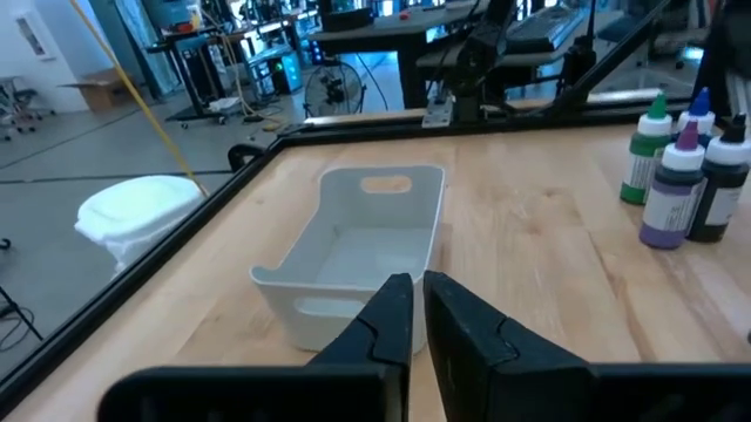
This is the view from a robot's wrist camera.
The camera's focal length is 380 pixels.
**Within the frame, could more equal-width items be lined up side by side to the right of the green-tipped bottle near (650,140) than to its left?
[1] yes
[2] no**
[2]

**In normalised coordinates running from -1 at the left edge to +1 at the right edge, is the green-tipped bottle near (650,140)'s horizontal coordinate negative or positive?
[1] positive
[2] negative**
[1]

